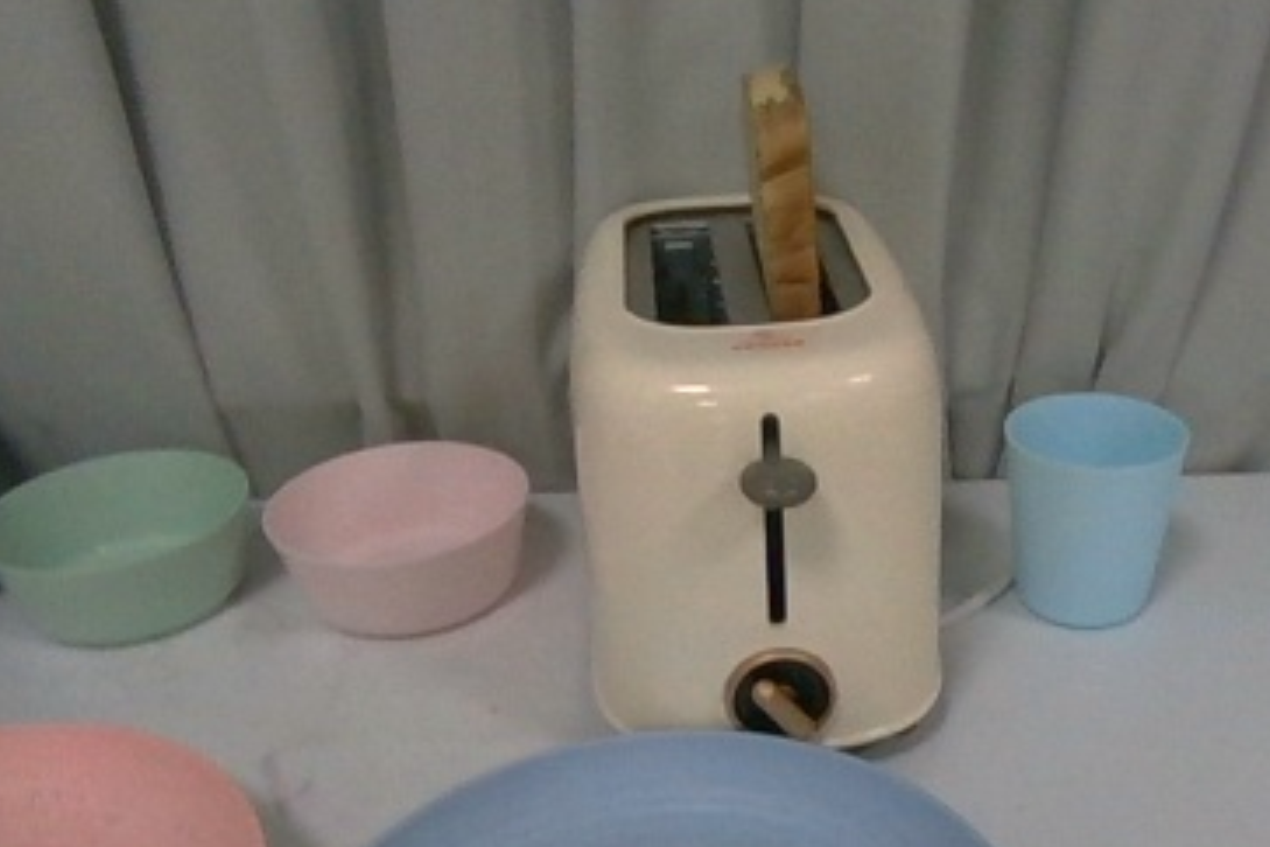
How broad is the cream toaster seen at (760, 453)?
I'd put it at 12.5 centimetres.
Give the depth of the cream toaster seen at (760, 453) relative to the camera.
It's roughly 45.3 centimetres from the lens.
